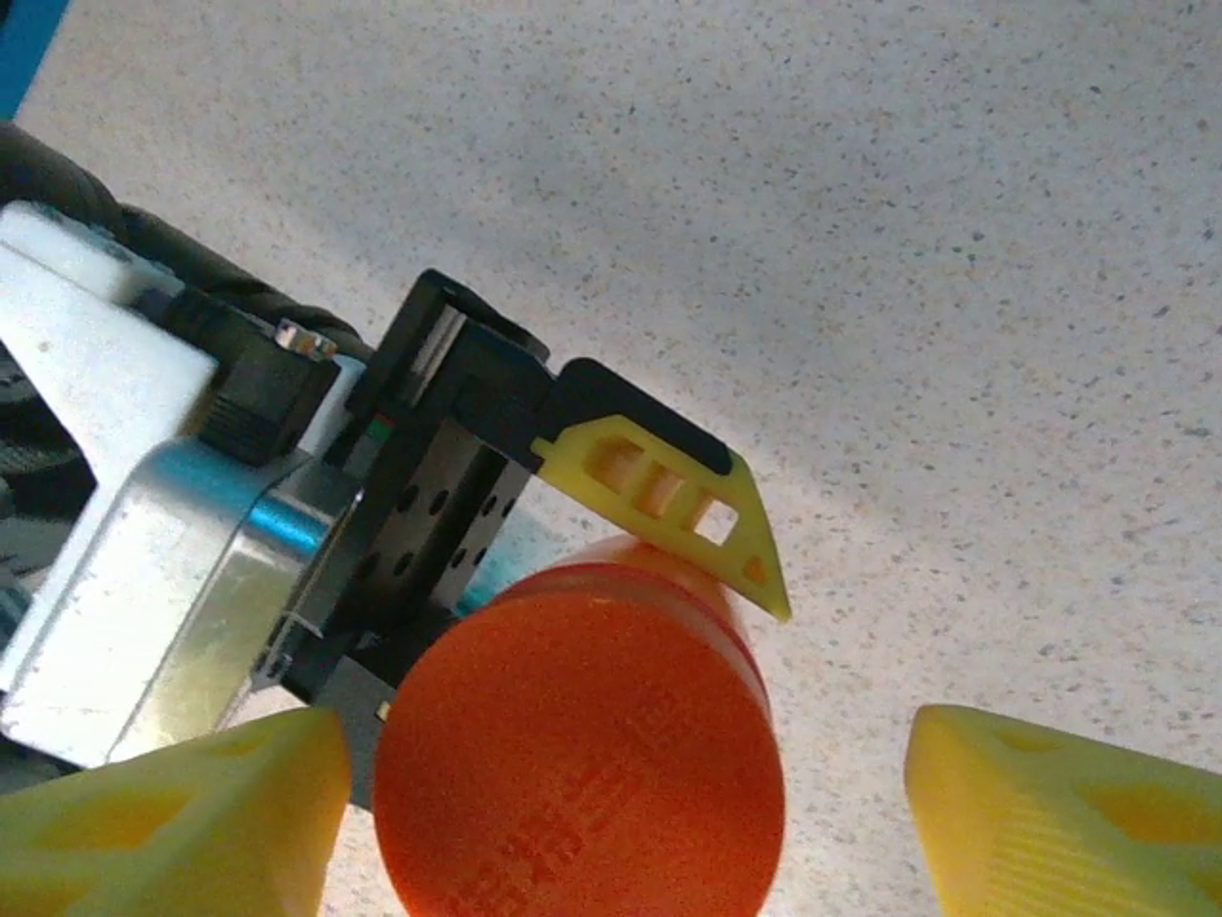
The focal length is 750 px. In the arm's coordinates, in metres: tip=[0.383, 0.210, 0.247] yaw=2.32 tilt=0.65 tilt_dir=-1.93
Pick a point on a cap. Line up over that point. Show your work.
Cap: at (579, 753)
Where the gripper would land: (624, 743)
Error right in the image ≈ -0.004 m
Error up in the image ≈ 0.001 m
Image right, in the arm's axes = (cos(yaw), sin(yaw)) = (cos(2.32), sin(2.32)) = (-0.681, 0.732)
Image up, in the arm's axes = (-sin(yaw), cos(yaw)) = (-0.732, -0.681)
Move = error right × image right + error up × image up = -0.004 × (-0.681, 0.732) + 0.001 × (-0.732, -0.681) = (0.002, -0.004) m
New position = tip + move = (0.383, 0.210) + (0.002, -0.004) = (0.385, 0.206) m
Length of the move = √(0.002² + (-0.004)²) = 0.004 m
Lined up before moving (within 0.02 m)? 0.004 < 0.02, so yes
